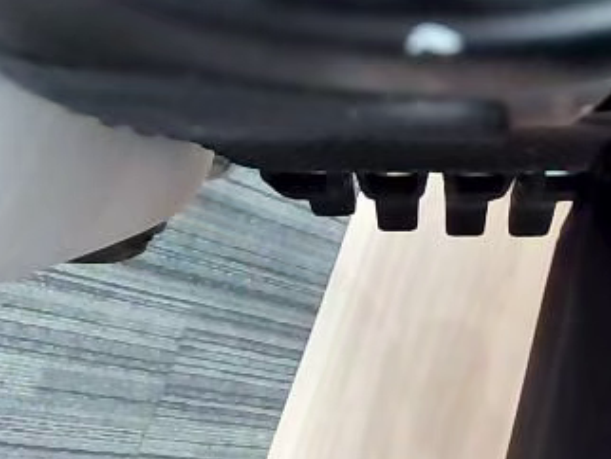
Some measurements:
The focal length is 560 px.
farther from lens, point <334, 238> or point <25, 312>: point <334, 238>
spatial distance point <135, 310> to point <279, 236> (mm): 141
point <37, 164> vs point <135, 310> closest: point <37, 164>
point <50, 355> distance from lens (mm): 518
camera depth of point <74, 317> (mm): 522
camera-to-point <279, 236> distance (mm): 584
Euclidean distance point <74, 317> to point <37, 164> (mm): 477
